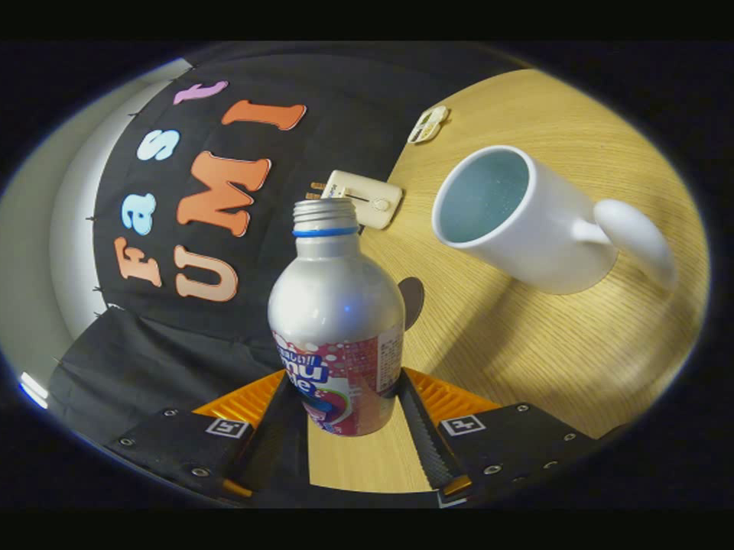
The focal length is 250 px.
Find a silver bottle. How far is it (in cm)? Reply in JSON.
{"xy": [336, 314], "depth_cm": 9.8}
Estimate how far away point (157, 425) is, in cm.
6.0
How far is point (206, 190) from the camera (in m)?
0.767
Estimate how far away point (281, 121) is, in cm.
64.7
